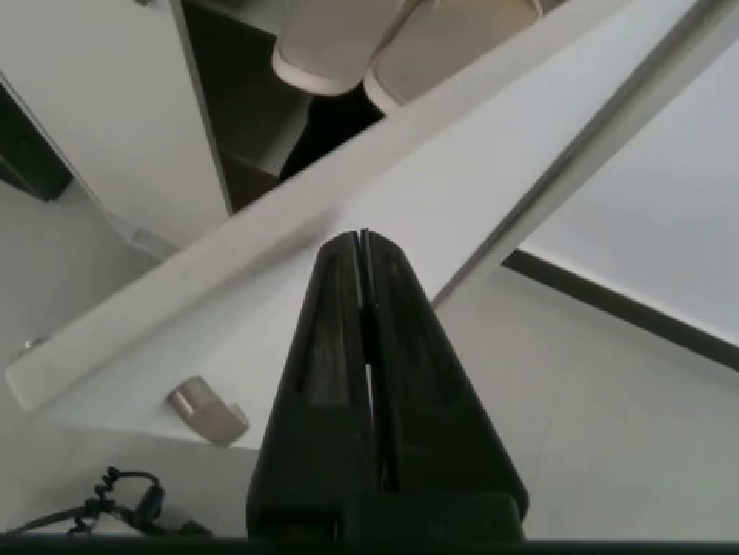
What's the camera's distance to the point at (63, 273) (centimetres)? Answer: roughly 97.8 cm
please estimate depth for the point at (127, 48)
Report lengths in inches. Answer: roughly 16.3 in
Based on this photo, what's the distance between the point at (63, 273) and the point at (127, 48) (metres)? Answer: roughly 0.730 m
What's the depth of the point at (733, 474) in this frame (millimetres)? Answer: roughly 1003 mm
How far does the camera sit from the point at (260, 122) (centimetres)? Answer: roughly 66.5 cm
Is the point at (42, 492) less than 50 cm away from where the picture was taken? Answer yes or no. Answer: no
